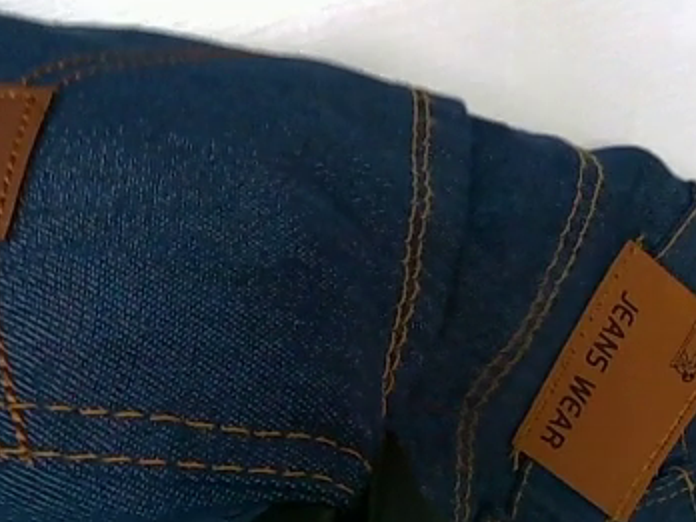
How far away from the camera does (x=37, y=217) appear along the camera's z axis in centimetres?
13.8

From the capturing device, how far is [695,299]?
0.722 feet

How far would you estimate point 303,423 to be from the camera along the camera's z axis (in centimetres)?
12.5

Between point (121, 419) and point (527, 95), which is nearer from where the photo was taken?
point (121, 419)

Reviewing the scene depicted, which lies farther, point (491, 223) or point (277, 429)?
point (491, 223)

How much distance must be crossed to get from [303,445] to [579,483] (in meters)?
0.125

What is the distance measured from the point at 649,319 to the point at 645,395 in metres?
0.022

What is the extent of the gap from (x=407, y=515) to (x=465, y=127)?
127 millimetres

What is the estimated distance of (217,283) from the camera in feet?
0.437

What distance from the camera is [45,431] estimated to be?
0.121 meters

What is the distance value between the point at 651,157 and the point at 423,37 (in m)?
0.073

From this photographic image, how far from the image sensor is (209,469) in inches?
4.69

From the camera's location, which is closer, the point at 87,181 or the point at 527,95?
the point at 87,181

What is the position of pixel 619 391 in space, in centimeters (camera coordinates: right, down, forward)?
(7.8, 3.7, 21.7)

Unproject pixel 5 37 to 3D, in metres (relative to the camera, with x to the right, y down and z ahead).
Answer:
(-0.069, -0.045, 0.169)

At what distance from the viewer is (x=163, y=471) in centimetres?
11.9

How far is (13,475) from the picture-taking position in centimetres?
12.0

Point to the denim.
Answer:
[199,267]
